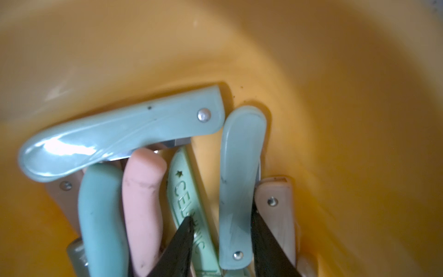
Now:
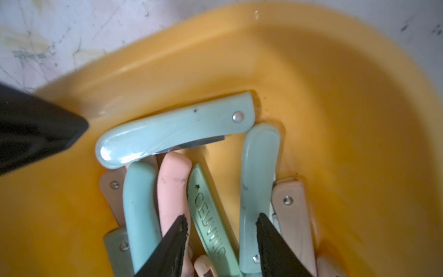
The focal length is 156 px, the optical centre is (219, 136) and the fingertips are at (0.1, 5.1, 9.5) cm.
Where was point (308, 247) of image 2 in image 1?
[290, 249]
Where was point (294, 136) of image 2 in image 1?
[277, 131]
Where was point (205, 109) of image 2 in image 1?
[162, 107]
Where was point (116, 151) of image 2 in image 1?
[47, 160]
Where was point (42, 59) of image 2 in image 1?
out of view
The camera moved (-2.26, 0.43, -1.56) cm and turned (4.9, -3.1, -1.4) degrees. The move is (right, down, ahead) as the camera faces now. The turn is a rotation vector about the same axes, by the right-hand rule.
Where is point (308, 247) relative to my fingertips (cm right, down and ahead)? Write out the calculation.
In image 1: (290, 249)
Lens distortion: small
Corrected for the turn = (290, 249) rotated by (-4.9, 3.1, 1.4) degrees = (303, 276)
Shift in y = 276 - 247 = 29 px
Pixels from centre = 276 - 136 = 140 px
Depth = (focal length · move down - pixels from centre · move ahead) / shift = (156 · 0.43 - 140 · (-1.56)) / 29 = (67.08 - (-218.4)) / 29 = 285.48 / 29 = 9.8 cm
Right of the camera ≈ 5.6 cm
Down from the camera ≈ 6.5 cm
From the fingertips = (right, down, depth) - fingertips = (5.6, 6.5, 9.8) - (0.1, 5.1, 9.5) = (5.5, 1.4, 0.3) cm
Between the fingers? no
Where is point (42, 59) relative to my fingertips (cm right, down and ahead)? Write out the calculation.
In image 1: out of view, so can't triangulate
Depth ≈ 11.3 cm
Right of the camera ≈ -12.9 cm
Down from the camera ≈ -5.2 cm
From the fingertips = (right, down, depth) - fingertips = (-12.9, -5.2, 11.3) - (0.1, 5.1, 9.5) = (-13.0, -10.3, 1.8) cm
Between the fingers? no
